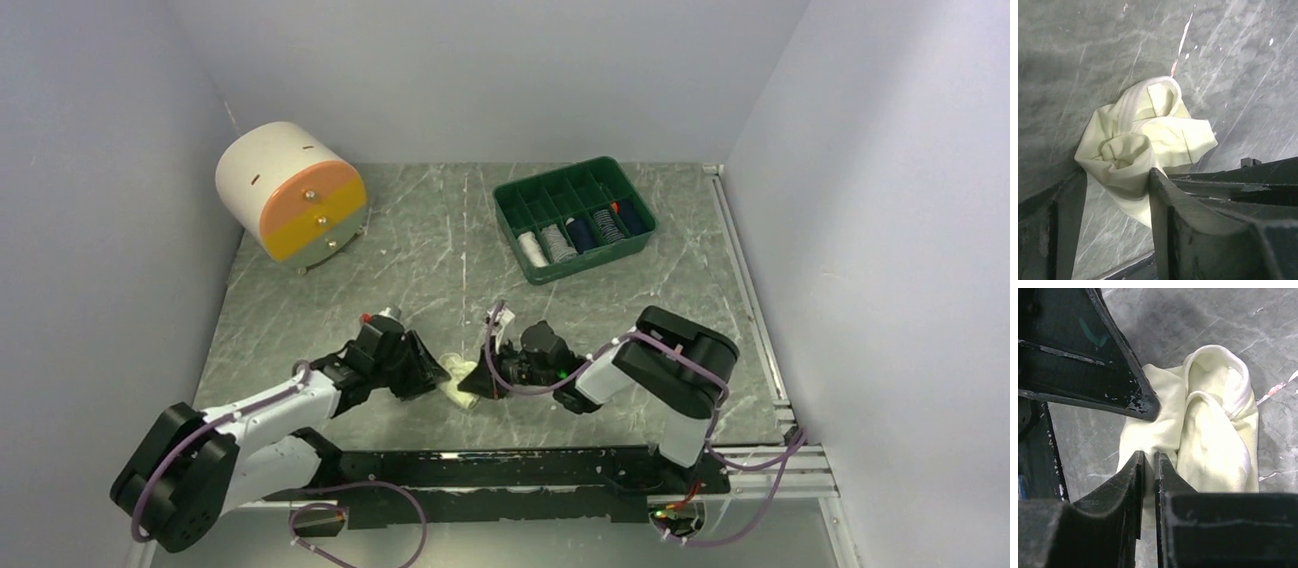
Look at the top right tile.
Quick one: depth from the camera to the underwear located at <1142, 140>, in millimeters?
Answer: 140 millimeters
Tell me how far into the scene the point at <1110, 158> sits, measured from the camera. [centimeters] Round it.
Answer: 14 centimeters
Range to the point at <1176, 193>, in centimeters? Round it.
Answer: 10 centimeters
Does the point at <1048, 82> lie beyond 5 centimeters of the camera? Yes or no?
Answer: yes
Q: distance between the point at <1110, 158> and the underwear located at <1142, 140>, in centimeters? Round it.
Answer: 2 centimeters
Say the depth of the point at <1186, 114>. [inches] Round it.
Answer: 7 inches
